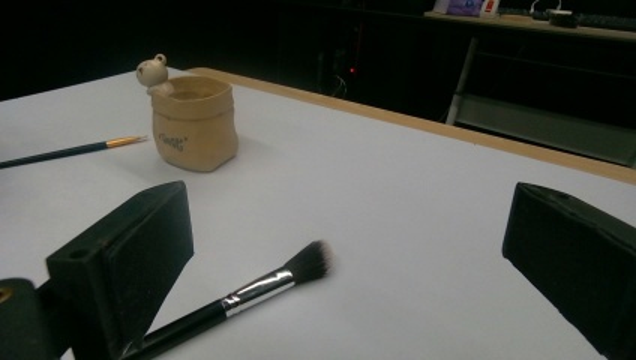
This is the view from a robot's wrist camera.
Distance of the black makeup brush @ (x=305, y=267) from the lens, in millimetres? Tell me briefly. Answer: The black makeup brush @ (x=305, y=267) sits 213 mm from the camera.
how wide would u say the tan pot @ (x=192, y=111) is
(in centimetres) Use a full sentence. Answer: A gripper closing on the tan pot @ (x=192, y=111) needs an opening of about 7.5 cm.
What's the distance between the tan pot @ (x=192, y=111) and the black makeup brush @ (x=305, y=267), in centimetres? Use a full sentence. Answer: A string stretched from the tan pot @ (x=192, y=111) to the black makeup brush @ (x=305, y=267) would measure 17.6 cm.
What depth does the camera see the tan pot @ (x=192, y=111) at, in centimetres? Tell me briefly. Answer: The tan pot @ (x=192, y=111) is at a depth of 29.1 cm.
